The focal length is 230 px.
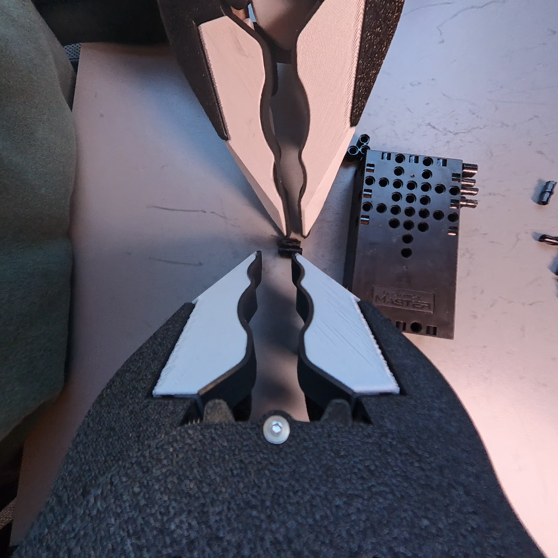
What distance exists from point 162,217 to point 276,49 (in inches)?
4.64

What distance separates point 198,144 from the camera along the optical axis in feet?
0.556

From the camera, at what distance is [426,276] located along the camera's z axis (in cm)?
12.9

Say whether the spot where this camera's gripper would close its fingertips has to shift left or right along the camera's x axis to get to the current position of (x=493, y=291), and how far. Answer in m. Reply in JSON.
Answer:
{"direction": "right", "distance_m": 0.138}

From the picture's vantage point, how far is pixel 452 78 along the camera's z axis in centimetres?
16.9

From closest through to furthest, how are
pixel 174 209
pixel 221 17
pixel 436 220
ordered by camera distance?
pixel 221 17, pixel 436 220, pixel 174 209

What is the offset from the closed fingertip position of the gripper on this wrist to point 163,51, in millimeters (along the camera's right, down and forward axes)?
(-89, -159, 27)

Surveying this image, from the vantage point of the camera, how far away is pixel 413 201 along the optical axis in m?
0.136

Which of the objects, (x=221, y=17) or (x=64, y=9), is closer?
(x=221, y=17)

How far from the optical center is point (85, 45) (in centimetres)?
18.2

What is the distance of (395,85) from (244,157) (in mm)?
137

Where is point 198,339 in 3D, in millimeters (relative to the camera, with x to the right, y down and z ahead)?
(-27, 20, 78)

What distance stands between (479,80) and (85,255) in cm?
30.6

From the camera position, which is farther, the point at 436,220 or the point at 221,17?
the point at 436,220

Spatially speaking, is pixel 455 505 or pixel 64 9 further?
pixel 64 9

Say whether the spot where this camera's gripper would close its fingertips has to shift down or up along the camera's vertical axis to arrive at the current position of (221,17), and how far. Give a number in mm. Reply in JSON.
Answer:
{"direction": "up", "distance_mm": 88}

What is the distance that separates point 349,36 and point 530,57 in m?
0.187

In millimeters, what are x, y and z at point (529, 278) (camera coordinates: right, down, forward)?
(161, 0, 151)

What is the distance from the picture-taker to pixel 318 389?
71mm

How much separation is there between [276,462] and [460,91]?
24.7 cm

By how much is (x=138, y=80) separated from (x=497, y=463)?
353 millimetres

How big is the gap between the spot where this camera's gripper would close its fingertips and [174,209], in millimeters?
82

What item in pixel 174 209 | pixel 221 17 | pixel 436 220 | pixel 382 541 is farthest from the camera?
pixel 174 209

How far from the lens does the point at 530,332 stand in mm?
147

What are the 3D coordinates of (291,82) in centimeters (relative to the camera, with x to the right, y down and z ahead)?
(1.0, -14.6, 17.3)

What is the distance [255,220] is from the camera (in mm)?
162

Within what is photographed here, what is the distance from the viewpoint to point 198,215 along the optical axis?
0.536ft
